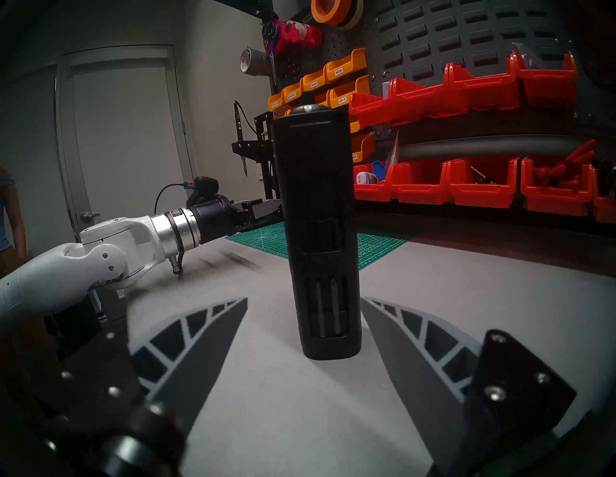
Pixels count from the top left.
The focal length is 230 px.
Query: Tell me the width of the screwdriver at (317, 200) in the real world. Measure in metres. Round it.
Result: 0.05 metres
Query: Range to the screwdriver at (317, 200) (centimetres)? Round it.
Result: 16 centimetres
